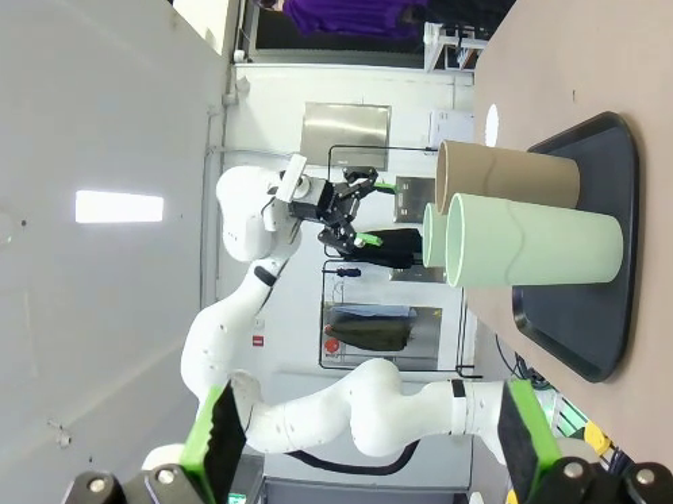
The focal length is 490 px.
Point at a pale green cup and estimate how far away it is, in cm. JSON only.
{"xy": [506, 242], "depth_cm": 40.1}
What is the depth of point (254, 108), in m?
4.53
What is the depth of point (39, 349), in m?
1.97
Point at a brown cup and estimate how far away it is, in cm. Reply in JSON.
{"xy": [475, 169], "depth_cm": 50.2}
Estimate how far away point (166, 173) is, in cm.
342.7
